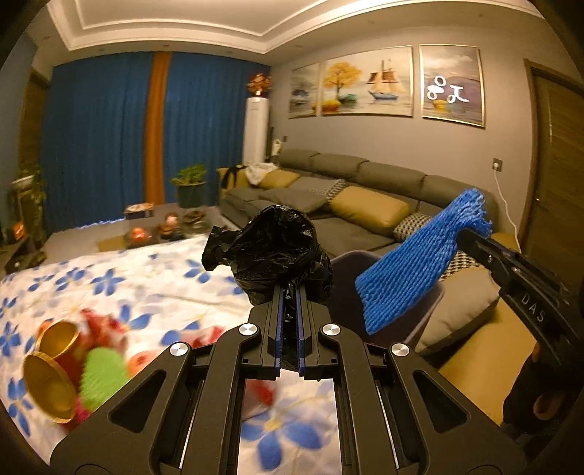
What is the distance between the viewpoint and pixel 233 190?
258.3 cm

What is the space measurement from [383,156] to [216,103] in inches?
97.99

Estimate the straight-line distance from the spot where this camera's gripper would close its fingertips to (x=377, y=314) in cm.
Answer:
9.5

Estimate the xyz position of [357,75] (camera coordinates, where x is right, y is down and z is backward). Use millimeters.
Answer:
(748, -1717, -1907)

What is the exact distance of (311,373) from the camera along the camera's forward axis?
65 millimetres

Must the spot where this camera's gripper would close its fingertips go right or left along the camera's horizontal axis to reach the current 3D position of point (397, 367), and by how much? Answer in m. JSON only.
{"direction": "right", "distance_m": 0.034}

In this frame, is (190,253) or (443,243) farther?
(190,253)

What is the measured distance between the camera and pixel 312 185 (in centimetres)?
215.0

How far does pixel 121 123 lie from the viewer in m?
2.069

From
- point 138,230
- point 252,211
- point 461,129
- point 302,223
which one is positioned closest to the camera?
point 302,223

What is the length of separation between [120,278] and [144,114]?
297.2 centimetres

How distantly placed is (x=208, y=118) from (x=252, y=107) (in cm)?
68.1

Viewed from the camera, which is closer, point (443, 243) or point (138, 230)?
point (443, 243)

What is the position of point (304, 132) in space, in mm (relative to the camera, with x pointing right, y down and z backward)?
(207, -1344, -2768)

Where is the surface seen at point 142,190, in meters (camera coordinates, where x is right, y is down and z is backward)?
(-2.035, -0.577, -2.568)

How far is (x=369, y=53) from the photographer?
5.550 ft

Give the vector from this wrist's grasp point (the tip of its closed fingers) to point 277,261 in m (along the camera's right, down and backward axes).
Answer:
(-0.006, -0.020, 0.014)

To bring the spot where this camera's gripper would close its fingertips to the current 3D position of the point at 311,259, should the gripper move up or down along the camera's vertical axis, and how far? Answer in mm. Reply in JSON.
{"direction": "up", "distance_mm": 20}

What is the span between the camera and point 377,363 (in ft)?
0.207

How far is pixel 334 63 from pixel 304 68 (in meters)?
0.578

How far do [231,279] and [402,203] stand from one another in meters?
1.499

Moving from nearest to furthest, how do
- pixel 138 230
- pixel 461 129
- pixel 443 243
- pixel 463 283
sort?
pixel 443 243
pixel 463 283
pixel 138 230
pixel 461 129

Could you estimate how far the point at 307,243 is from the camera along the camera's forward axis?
118 millimetres

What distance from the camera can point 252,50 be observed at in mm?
2419

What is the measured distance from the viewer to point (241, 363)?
0.215ft

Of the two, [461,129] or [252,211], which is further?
[252,211]

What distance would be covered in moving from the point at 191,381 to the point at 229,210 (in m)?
2.613
